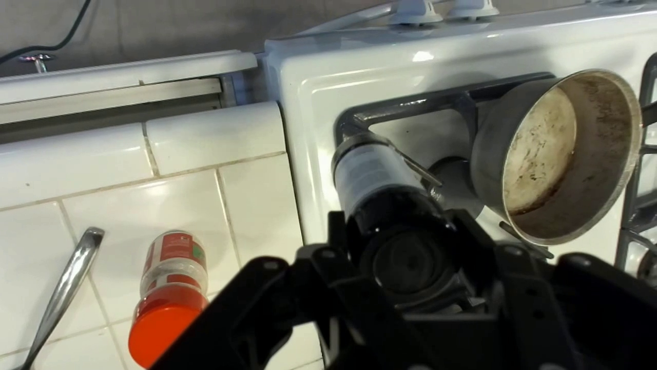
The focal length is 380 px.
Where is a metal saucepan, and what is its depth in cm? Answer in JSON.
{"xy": [555, 149], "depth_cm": 39.8}
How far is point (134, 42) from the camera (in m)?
1.042
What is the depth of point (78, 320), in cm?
29.7
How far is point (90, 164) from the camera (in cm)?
27.2
